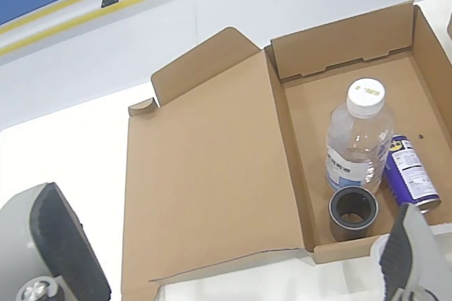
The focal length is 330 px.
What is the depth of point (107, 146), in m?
0.58
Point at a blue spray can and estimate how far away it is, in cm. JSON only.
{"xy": [411, 172], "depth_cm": 37.5}
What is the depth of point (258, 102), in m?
0.46
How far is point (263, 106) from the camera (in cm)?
44.8
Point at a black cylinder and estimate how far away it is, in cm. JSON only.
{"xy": [353, 216], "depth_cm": 37.2}
